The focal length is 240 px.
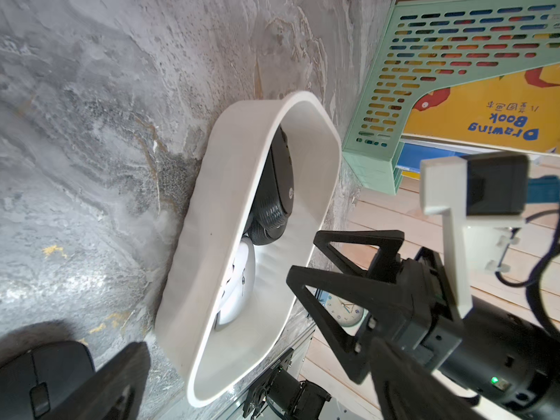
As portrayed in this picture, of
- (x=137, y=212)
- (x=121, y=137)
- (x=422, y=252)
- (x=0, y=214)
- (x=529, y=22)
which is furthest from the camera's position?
(x=529, y=22)

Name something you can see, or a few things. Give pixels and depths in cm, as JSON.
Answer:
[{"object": "green file holder", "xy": [474, 54], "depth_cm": 38.9}]

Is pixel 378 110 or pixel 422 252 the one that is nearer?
pixel 422 252

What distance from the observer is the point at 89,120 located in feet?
0.378

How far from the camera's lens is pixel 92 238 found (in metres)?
0.133

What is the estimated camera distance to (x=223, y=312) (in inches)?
9.26

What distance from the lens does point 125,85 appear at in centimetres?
12.5

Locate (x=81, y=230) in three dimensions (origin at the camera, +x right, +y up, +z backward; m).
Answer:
(-0.116, -0.011, -0.126)

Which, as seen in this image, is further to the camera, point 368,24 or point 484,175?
point 368,24

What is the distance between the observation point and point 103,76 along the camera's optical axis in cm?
11.5

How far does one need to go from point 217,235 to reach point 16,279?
106 millimetres

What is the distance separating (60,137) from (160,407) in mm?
264

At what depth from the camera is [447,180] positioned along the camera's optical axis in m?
0.140

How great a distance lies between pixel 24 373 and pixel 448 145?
527 millimetres

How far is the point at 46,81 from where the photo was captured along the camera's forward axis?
0.098m

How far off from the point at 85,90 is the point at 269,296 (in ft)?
0.855

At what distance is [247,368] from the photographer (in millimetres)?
233

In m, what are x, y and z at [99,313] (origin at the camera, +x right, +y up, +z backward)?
(-0.125, -0.067, -0.150)
